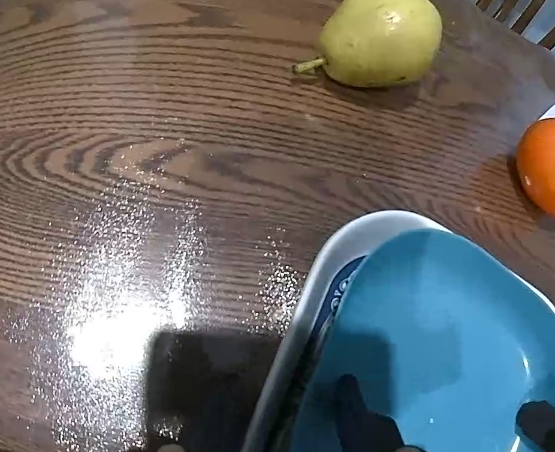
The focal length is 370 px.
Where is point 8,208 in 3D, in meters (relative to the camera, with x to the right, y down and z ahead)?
(-0.115, -0.013, 0.127)

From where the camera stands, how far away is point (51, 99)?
5.91 inches

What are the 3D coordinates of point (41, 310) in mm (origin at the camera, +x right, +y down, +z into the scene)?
(-90, 28, 116)

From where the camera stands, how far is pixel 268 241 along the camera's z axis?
0.473 ft

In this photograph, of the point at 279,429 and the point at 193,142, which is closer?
the point at 279,429

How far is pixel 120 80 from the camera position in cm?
16.1

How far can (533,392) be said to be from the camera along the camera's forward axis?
5.13 inches

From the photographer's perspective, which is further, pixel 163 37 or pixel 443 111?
pixel 443 111

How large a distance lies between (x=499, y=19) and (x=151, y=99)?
3.457 feet

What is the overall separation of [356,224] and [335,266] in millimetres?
19

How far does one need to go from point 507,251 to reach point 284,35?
0.563 ft

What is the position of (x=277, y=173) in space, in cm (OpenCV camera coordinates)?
(0.0, -2.3, 15.6)

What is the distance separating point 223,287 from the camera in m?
0.134

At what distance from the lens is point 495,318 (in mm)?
141

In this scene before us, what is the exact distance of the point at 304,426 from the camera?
0.105 m

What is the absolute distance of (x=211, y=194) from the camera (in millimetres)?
147

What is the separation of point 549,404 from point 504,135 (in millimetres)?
170

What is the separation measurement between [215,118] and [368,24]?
0.268 feet

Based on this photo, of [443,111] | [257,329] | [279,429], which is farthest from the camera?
[443,111]

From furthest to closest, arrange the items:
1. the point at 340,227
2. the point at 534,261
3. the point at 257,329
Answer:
the point at 534,261
the point at 340,227
the point at 257,329

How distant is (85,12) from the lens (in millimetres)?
177

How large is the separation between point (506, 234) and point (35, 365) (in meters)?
0.232

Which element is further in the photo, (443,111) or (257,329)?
(443,111)
